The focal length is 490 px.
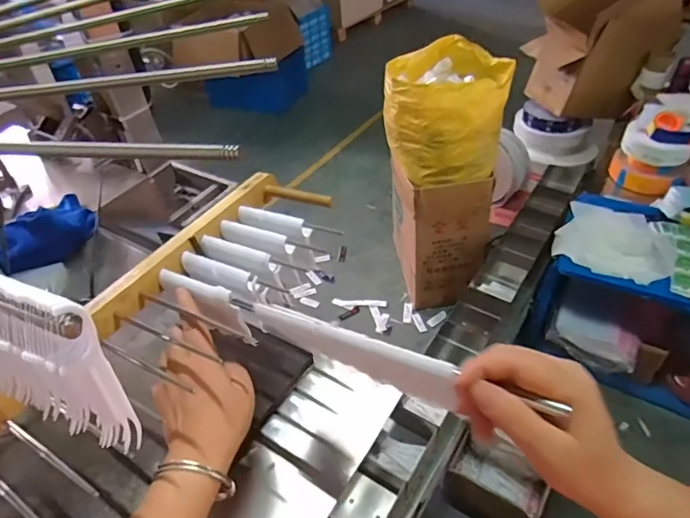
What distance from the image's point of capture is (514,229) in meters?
1.683

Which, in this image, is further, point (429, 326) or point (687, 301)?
point (429, 326)

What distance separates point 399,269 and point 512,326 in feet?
2.049

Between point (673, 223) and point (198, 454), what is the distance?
5.205 feet

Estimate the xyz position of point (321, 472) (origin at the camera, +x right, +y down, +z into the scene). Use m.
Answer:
(-0.022, 0.194, 0.445)

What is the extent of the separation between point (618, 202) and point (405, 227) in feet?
2.440

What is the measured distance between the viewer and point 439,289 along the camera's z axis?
1745mm

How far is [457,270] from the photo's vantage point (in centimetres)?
168.8

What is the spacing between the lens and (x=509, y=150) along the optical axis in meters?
2.072

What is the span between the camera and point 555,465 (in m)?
0.276

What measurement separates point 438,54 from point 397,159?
38.4cm

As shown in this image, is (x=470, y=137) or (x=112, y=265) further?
(x=470, y=137)

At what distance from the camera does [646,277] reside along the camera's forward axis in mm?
1346

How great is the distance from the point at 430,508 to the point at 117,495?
3.765 feet

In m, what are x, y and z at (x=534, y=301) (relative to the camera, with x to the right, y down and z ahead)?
(0.606, 0.136, 1.566)

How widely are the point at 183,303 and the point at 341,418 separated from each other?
0.663 ft

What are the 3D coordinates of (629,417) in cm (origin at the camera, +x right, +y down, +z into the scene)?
(87.1, 48.4, 149.6)

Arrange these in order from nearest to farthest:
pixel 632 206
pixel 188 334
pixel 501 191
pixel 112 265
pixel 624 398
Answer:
pixel 188 334 < pixel 112 265 < pixel 624 398 < pixel 632 206 < pixel 501 191

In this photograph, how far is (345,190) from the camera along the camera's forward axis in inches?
93.34

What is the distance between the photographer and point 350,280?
2009 millimetres

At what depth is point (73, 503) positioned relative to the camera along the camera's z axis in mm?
420

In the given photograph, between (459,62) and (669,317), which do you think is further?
(459,62)

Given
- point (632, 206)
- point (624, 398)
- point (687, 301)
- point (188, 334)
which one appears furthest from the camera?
point (632, 206)
